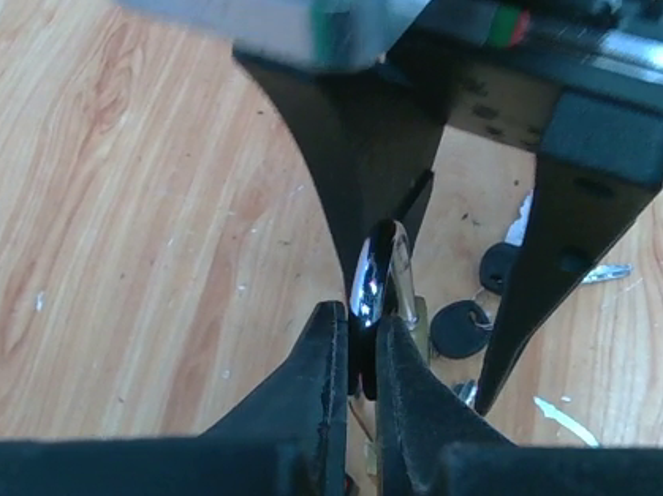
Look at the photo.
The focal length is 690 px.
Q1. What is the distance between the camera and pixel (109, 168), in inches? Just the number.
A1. 14.1

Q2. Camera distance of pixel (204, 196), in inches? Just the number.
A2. 13.3

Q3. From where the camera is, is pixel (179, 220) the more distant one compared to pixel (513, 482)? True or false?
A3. true

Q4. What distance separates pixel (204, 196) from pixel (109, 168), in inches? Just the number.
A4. 2.3

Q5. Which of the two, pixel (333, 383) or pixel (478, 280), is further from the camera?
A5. pixel (478, 280)

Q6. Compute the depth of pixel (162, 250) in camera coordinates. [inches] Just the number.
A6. 12.9

